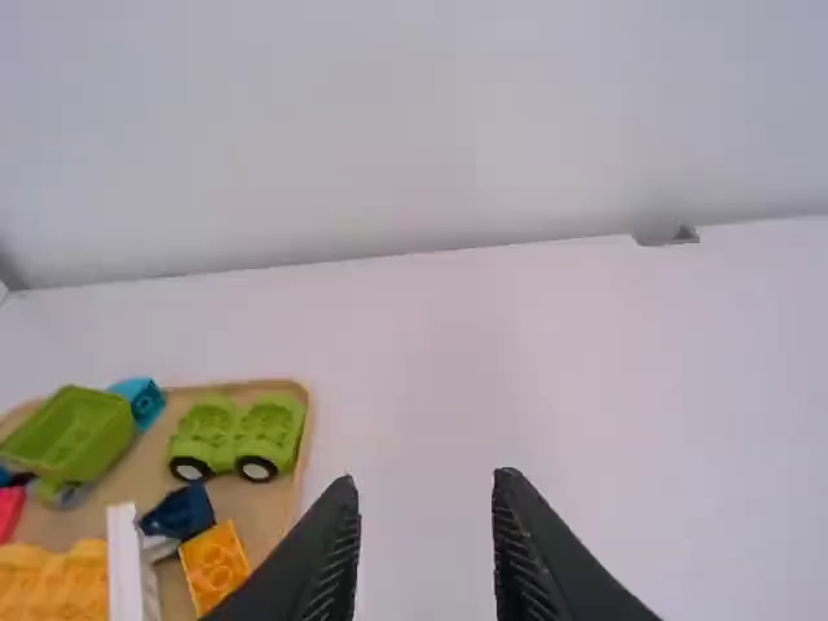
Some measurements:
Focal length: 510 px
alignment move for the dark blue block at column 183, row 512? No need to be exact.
Slide 0.15 m to the left and 0.17 m down.

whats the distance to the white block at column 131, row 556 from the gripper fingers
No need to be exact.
My estimate: 0.26 m.

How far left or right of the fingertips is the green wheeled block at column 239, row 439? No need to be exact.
Something like 0.13 m to the left.

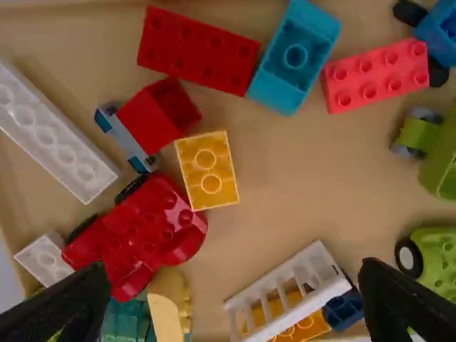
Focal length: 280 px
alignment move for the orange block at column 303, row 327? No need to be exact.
Slide 0.05 m to the right and 0.13 m down.

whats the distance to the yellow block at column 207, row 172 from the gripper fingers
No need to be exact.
My estimate: 0.09 m.

